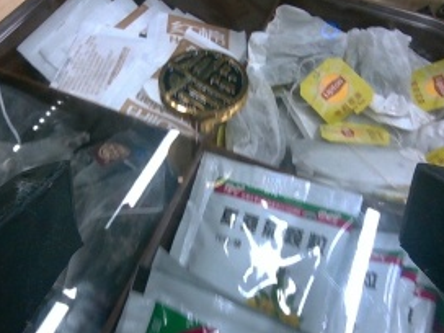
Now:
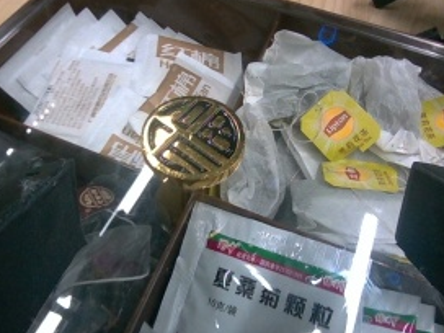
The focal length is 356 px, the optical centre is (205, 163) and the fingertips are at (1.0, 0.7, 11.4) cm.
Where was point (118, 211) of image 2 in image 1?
[134, 163]
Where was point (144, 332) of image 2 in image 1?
[160, 256]
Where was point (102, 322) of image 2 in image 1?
[120, 252]
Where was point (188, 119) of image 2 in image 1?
[198, 68]
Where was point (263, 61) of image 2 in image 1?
[266, 32]
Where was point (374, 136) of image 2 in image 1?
[367, 99]
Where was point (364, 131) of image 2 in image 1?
[358, 94]
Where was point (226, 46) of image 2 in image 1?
[230, 25]
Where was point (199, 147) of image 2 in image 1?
[207, 89]
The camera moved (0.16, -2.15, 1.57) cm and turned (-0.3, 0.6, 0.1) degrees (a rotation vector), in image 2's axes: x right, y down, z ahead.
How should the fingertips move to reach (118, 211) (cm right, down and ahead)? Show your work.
Match in image 1: (134, 163)
Lens distortion: small
Corrected for the turn = (134, 163) rotated by (0.3, -0.6, -0.1) degrees = (130, 161)
Parallax in y = 161 - 211 = -50 px
Pixels from centre = 161 - 163 = -2 px
Depth = (focal length * move down - pixels from centre * move ahead) / parallax = (356 * (-2.15) - (-2) * 1.57) / (-50) = (-765.4 - (-3.14)) / (-50) = -762.26 / (-50) = 15.2 cm
Right of the camera = (x - centre x) * depth / focal length = (118 - 205) * 15.2 / 356 = -3.7 cm
Down from the camera = (y - centre y) * depth / focal length = (211 - 163) * 15.2 / 356 = 2.0 cm
From the fingertips = (right, down, depth) - fingertips = (-3.7, 2.0, 15.2) - (1.0, 0.7, 11.4) = (-4.7, 1.3, 3.8) cm
Between the fingers? no
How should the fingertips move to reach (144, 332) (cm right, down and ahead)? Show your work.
Match in image 1: (160, 256)
Lens distortion: small
Corrected for the turn = (160, 256) rotated by (0.3, -0.6, -0.1) degrees = (156, 254)
Parallax in y = 254 - 332 = -78 px
Pixels from centre = 254 - 163 = 91 px
Depth = (focal length * move down - pixels from centre * move ahead) / parallax = (356 * (-2.15) - 91 * 1.57) / (-78) = (-765.4 - 142.87) / (-78) = -908.27 / (-78) = 11.6 cm
Right of the camera = (x - centre x) * depth / focal length = (144 - 205) * 11.6 / 356 = -2.0 cm
Down from the camera = (y - centre y) * depth / focal length = (332 - 163) * 11.6 / 356 = 5.5 cm
From the fingertips = (right, down, depth) - fingertips = (-2.0, 5.5, 11.6) - (1.0, 0.7, 11.4) = (-3.0, 4.8, 0.2) cm
Between the fingers? no
